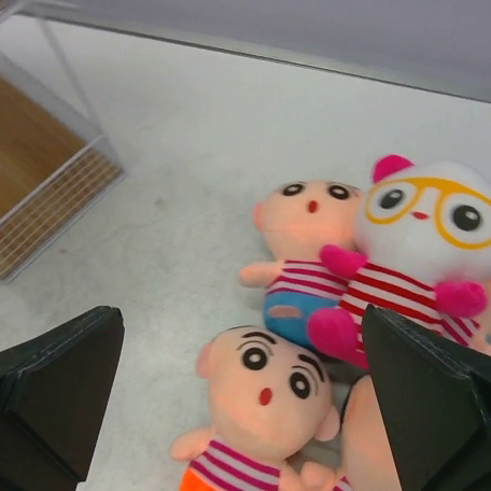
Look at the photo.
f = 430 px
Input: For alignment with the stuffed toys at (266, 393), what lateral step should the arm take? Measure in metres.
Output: right: 0.022 metres
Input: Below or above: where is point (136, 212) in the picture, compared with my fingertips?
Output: above
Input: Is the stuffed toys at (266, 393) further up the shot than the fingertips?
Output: no
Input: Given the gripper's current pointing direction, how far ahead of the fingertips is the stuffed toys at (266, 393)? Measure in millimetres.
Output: 52 millimetres
